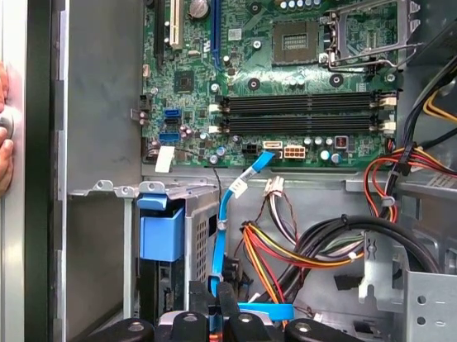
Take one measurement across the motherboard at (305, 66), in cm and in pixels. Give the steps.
Real size: about 24.4 cm
Opposite edges: (143, 64), (398, 68)
Size in the image = sqrt((398 - 143)^2 + (68 - 64)^2) = 255 px
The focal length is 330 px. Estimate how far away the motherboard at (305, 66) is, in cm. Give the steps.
Distance from the camera = focal length * real size / size in the image = 330 * 24.4 / 255 = 31.6 cm
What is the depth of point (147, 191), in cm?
19.9
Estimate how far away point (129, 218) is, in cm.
20.8
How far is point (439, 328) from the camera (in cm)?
15.2
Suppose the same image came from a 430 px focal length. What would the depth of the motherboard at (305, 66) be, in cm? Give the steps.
Distance from the camera = focal length * real size / size in the image = 430 * 24.4 / 255 = 41.1 cm
